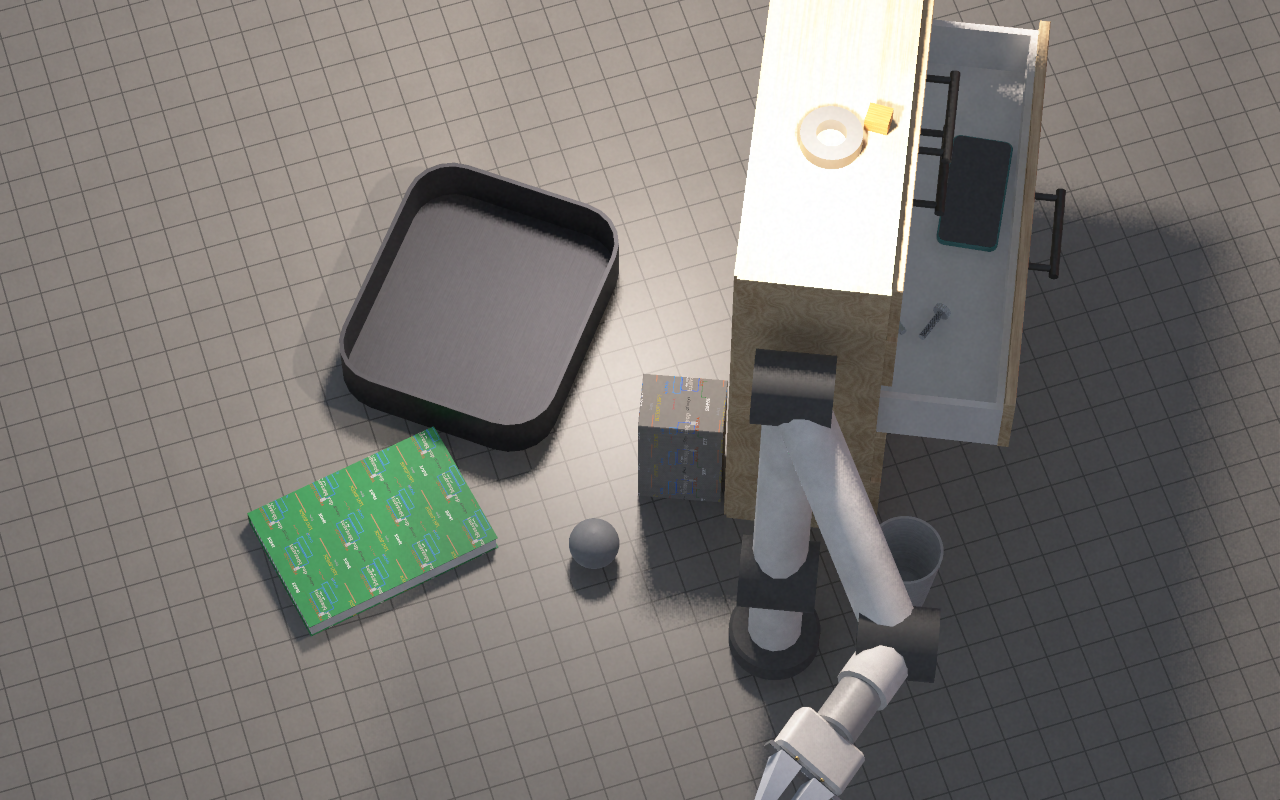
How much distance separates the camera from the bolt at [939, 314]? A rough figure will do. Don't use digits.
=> four hundred forty-one centimetres
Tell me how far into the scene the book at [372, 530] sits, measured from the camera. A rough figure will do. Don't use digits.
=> four hundred fifty-three centimetres
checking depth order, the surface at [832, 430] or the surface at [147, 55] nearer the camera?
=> the surface at [832, 430]
